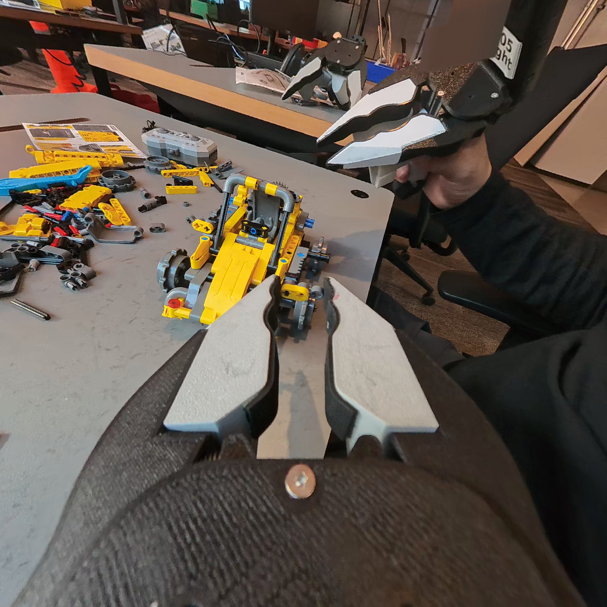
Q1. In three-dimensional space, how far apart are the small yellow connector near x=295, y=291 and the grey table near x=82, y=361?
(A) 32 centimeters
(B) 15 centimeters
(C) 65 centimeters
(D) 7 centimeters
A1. (B) 15 centimeters

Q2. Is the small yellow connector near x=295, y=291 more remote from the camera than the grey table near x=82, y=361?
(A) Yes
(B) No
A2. (B) No

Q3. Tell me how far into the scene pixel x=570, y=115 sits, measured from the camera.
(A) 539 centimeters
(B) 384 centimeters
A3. (B) 384 centimeters

